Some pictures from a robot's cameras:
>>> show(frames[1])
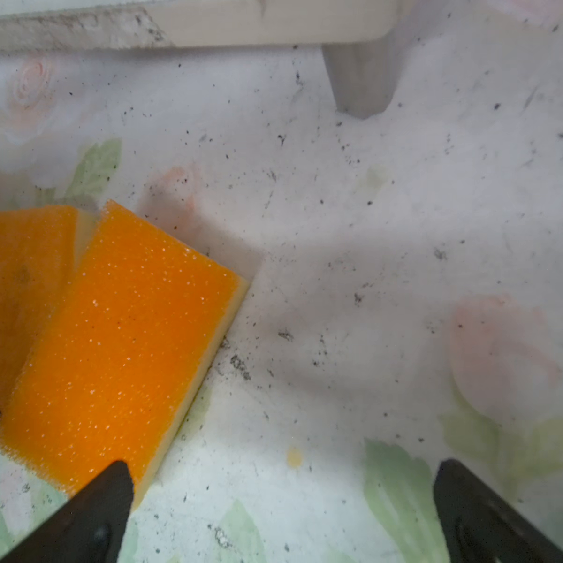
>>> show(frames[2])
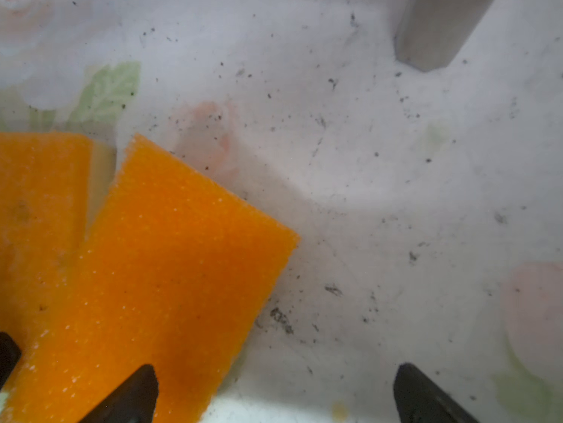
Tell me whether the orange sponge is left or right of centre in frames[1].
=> left
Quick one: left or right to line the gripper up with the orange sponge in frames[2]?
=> left
